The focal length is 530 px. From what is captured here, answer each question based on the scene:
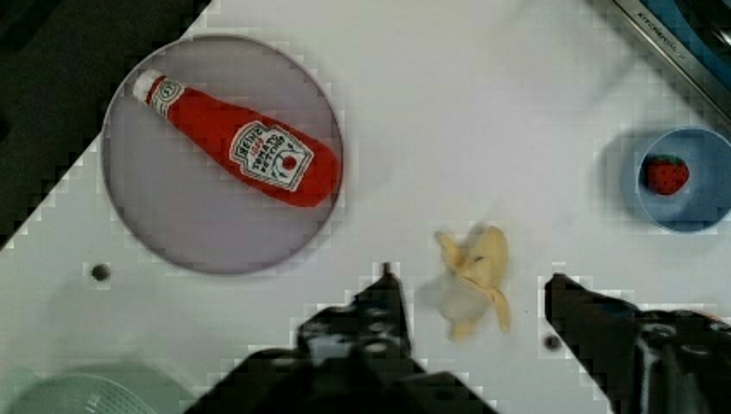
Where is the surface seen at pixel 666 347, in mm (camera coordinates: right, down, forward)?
(64, 32, 117)

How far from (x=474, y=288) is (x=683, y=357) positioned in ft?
1.465

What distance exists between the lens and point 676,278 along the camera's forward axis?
56.5 cm

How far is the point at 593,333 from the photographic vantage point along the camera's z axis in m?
0.151

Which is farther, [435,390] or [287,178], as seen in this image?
[287,178]

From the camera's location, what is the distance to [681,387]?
0.110 meters

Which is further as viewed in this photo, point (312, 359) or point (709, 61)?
point (709, 61)

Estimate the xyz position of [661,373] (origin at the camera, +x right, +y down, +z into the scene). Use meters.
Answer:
(0.063, 0.038, 0.118)

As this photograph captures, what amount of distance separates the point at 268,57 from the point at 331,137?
3.87 inches

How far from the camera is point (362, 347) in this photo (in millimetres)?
109

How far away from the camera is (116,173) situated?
523 millimetres

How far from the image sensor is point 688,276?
56.5 centimetres

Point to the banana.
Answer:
[474,280]

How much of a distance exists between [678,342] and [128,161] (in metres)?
0.513

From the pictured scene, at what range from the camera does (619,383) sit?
0.446 feet

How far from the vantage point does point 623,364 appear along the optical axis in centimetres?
13.4

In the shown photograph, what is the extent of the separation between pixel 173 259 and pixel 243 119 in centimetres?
16.2
